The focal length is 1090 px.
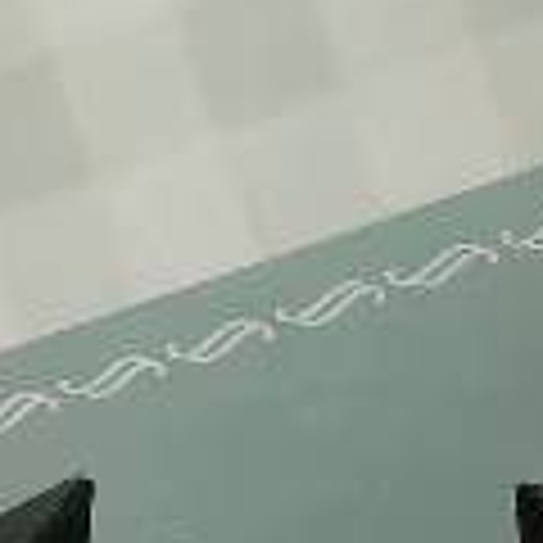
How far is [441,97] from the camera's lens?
1.039ft

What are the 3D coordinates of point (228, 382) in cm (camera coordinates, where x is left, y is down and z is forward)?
(1.3, 3.4, 32.9)

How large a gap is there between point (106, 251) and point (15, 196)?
3.2cm

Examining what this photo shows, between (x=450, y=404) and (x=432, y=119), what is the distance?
3.31 inches

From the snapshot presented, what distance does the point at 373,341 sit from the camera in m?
0.323

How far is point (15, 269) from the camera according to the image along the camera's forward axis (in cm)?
33.4

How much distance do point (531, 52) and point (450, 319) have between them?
0.080 meters

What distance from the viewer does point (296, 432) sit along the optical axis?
327 millimetres

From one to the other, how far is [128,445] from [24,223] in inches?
2.92

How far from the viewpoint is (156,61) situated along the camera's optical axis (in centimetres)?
32.4

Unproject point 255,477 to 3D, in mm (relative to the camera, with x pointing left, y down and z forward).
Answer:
(5, 63, 329)

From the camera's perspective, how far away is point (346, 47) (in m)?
0.318

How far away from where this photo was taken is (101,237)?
33.0 cm

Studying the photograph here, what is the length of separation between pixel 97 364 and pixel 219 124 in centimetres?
8.1

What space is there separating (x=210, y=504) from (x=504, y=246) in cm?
11.8

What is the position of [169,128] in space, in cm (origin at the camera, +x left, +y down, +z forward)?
(3.0, -4.2, 32.6)

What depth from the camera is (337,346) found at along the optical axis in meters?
0.324

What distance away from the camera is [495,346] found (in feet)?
1.048
